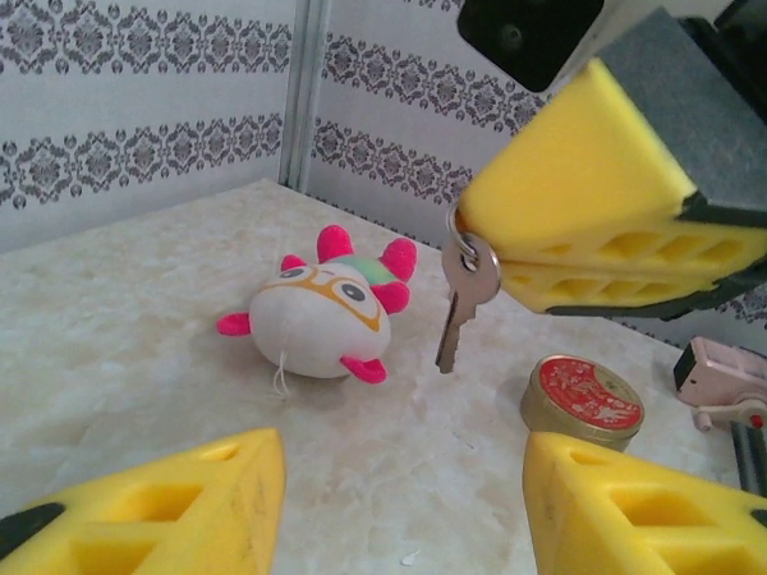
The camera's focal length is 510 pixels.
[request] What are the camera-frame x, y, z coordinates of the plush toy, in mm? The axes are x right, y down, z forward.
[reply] (-66, 37, 394)
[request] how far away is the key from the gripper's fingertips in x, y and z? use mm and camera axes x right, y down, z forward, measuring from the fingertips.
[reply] (14, -33, 9)
